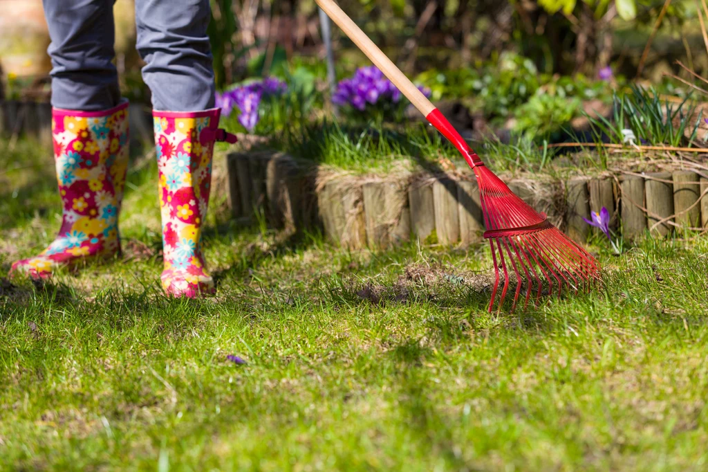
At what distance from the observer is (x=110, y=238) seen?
4715 millimetres

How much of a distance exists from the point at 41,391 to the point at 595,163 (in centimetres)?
211

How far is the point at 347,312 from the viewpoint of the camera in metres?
3.55

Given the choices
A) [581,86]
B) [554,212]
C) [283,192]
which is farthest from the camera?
[581,86]

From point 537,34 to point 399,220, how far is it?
148 inches

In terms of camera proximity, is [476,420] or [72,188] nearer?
[476,420]

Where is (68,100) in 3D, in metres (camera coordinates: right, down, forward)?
(-0.87, -0.41, 4.43)

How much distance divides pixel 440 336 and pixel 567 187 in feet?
4.28

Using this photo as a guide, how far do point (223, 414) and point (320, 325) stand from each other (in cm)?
81

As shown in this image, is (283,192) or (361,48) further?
(283,192)

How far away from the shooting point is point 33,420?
2.78 m

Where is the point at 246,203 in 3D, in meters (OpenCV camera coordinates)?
(-0.42, -0.12, 5.65)

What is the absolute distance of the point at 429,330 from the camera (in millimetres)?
3270

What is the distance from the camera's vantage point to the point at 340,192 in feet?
15.8

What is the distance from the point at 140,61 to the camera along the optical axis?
35.7 ft

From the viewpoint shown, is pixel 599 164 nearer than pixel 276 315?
No

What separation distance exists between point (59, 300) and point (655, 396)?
203cm

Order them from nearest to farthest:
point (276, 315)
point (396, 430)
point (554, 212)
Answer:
point (396, 430) → point (276, 315) → point (554, 212)

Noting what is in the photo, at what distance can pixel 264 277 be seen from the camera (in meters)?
4.42

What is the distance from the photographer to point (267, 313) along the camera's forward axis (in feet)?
11.8

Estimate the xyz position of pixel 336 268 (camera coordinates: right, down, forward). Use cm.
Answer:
(-5, 10, 445)

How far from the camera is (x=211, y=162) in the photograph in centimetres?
427

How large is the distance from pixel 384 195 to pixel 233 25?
3.65 metres
